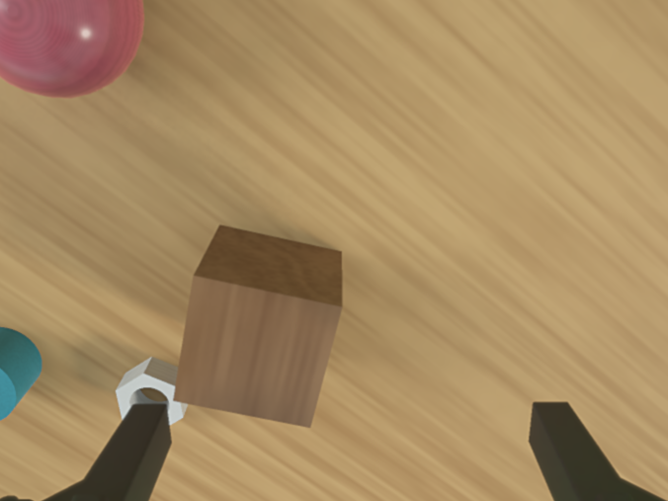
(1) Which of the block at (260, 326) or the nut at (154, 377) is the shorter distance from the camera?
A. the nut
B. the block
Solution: B
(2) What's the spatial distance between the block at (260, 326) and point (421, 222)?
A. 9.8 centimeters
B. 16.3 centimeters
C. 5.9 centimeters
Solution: C
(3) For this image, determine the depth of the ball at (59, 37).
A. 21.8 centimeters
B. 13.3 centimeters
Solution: B
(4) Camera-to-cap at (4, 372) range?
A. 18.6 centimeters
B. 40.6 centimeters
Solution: A
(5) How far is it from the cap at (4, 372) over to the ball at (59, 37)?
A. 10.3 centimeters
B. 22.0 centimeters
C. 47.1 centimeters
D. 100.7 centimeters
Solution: A
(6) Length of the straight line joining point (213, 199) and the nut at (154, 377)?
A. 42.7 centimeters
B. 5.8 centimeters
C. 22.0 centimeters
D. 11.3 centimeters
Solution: B
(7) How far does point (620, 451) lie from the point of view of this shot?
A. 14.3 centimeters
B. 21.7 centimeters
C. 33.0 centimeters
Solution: B
